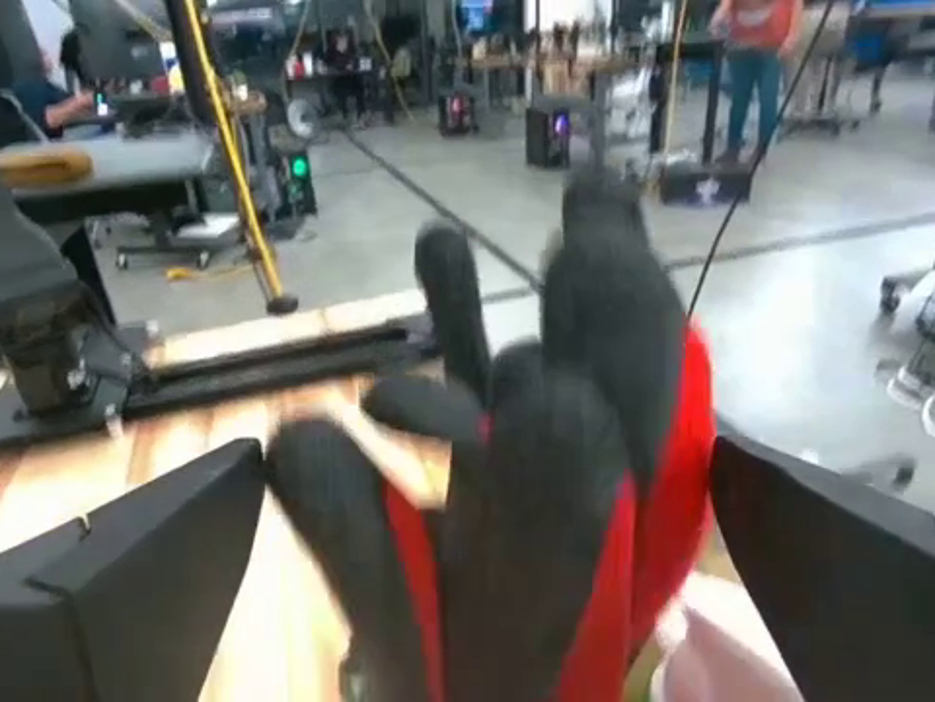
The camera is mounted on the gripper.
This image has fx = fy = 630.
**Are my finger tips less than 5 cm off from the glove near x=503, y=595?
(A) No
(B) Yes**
(B) Yes

